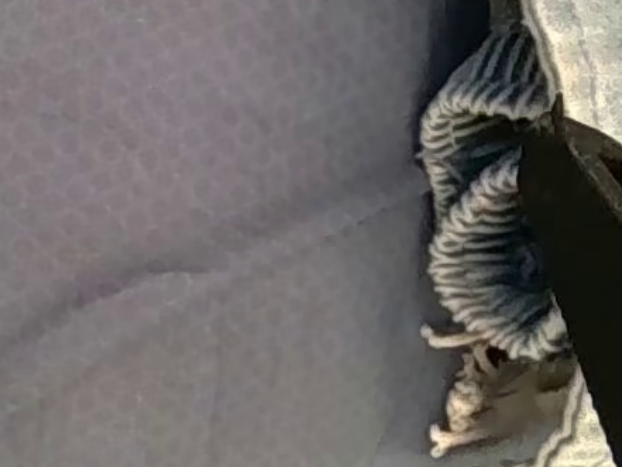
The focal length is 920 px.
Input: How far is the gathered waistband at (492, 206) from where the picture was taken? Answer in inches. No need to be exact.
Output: 11 inches.
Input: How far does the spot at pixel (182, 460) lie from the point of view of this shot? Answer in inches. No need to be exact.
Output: 12 inches.
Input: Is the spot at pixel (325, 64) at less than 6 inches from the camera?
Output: Nope.
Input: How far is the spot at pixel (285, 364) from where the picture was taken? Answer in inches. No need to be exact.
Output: 12 inches.
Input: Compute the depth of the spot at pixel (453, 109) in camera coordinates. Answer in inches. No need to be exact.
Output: 11 inches.
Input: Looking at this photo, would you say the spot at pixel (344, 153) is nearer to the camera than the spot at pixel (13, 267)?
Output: Nope.
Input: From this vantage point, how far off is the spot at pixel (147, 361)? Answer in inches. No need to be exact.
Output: 11 inches.
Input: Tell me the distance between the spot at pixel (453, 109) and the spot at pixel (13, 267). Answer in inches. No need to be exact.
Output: 5 inches.
